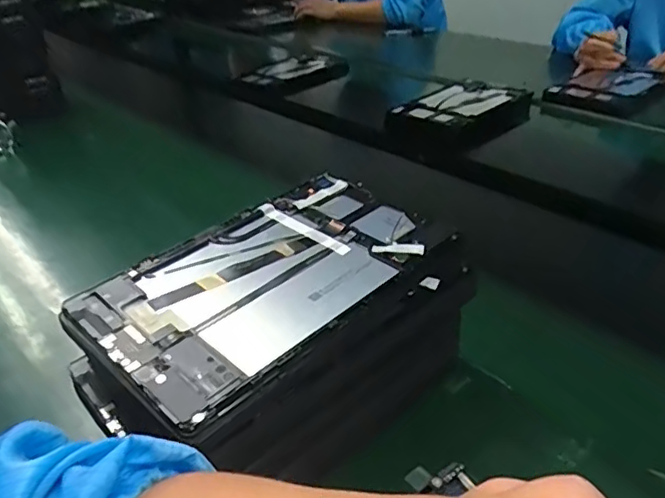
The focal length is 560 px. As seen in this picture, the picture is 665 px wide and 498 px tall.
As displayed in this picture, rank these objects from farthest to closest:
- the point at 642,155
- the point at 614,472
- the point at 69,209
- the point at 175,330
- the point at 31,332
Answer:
the point at 642,155 → the point at 69,209 → the point at 31,332 → the point at 614,472 → the point at 175,330

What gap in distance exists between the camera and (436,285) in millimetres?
385

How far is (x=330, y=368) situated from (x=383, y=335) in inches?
1.79

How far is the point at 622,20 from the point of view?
128.7cm

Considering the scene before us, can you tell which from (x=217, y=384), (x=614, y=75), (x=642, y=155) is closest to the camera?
(x=217, y=384)

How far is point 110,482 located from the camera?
19.6 cm

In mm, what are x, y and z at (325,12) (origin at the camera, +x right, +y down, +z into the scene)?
(-22, -754, 1784)

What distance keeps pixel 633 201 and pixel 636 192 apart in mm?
24

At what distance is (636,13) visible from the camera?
126.6cm

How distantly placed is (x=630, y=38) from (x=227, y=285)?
130.0cm

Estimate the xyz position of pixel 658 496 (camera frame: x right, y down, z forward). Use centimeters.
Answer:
(21.1, 16.0, 36.2)

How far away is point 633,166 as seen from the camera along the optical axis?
141.4 cm

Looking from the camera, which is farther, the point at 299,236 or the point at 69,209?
the point at 69,209

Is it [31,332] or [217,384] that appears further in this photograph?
[31,332]

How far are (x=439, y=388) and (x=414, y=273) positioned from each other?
124 millimetres

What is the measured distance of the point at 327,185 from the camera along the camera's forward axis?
47.4 centimetres

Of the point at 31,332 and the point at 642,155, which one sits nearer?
the point at 31,332

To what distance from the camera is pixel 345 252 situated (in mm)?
399

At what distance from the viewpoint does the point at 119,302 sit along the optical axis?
1.150 feet

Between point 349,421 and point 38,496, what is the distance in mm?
208

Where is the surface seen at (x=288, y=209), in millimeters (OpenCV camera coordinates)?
(-35, -31, 447)

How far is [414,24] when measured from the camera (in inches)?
68.12

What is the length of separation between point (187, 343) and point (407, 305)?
0.144 m
